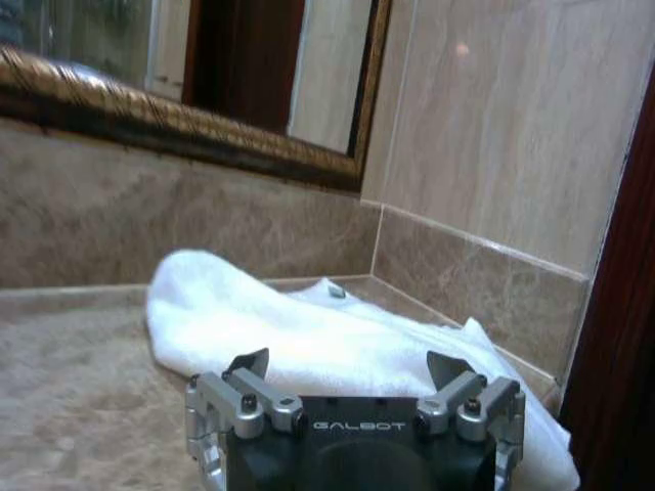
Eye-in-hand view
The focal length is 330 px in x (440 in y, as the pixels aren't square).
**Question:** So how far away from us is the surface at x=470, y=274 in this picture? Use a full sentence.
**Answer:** From the lens, the surface at x=470, y=274 is about 543 mm away.

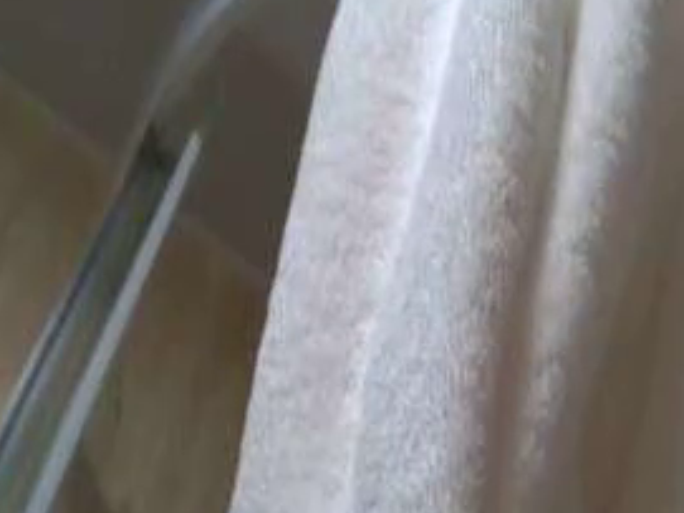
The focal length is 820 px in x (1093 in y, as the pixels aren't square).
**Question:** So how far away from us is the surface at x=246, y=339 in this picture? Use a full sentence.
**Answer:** From the lens, the surface at x=246, y=339 is about 1257 mm away.

